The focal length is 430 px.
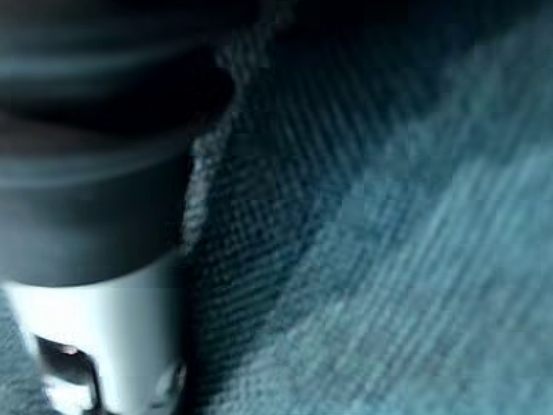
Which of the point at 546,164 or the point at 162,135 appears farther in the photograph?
the point at 546,164

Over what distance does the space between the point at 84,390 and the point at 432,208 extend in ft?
0.209

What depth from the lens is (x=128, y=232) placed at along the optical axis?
0.055m

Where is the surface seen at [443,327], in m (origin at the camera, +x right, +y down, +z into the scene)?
(0.028, 0.020, 0.075)

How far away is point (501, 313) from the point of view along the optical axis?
0.074 metres

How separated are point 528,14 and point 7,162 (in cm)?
8.8

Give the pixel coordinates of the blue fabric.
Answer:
[495,262]

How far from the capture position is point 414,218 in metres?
0.079

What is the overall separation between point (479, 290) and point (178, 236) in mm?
51

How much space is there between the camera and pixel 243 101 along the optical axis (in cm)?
6.7

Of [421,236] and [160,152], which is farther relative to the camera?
[421,236]

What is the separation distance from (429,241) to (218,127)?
4.2 cm

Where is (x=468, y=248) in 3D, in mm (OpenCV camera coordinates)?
(33, 7, 77)

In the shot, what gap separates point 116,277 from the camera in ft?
0.189

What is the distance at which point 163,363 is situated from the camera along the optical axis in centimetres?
6.6

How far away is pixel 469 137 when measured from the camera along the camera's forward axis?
0.079 metres

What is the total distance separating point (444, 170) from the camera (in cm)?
7.9
